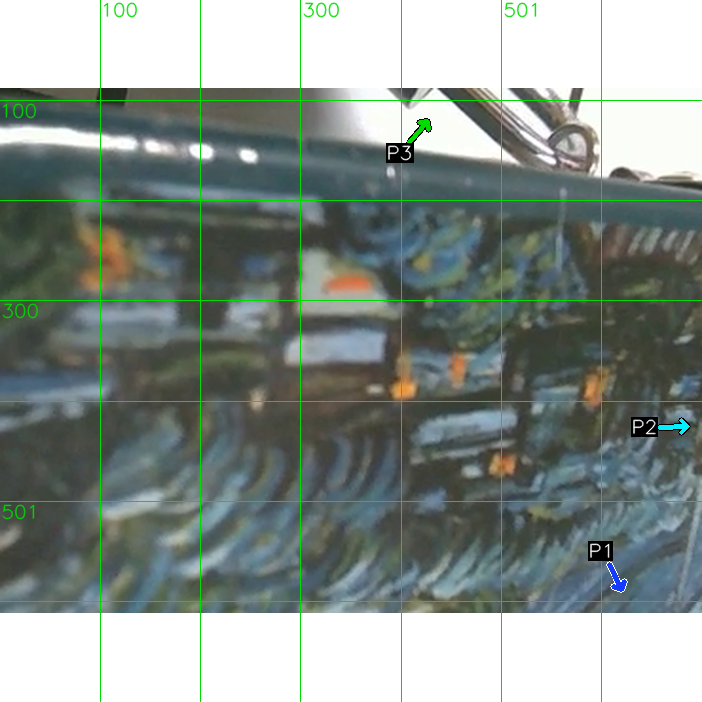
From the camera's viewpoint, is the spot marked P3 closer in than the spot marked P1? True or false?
False
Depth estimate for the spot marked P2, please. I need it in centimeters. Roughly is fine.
About 7 centimetres from the camera.
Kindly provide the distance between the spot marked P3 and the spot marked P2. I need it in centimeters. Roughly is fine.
I get 9 centimetres.
